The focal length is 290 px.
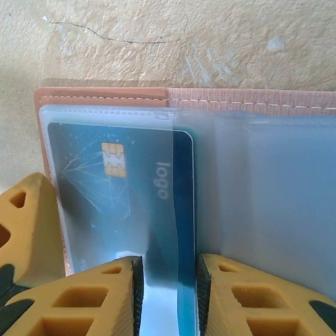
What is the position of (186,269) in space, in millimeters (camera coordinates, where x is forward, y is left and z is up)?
(93, -6, -33)

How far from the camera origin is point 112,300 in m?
0.064

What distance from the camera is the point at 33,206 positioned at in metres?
0.089

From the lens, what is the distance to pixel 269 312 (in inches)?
2.33

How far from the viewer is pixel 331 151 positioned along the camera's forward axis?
0.062 m

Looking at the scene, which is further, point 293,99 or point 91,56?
point 91,56

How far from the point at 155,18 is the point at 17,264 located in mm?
76

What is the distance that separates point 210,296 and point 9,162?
0.121m

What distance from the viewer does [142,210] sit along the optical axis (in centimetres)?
9.2

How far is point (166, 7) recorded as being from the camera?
2.93 inches

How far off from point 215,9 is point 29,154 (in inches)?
4.12

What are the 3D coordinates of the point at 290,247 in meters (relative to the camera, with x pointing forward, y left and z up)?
(0.073, -0.032, -0.021)

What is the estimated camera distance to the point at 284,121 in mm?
66

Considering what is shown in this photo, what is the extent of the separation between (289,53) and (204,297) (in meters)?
0.069

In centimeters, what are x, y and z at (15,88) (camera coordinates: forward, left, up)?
(12.2, 6.6, 3.4)

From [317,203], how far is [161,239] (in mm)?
48

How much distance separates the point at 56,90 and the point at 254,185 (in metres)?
0.081

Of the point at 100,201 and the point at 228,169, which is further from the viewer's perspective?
the point at 100,201

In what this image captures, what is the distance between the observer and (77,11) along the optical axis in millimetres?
91

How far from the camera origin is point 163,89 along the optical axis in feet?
0.271

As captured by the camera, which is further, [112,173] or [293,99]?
[112,173]
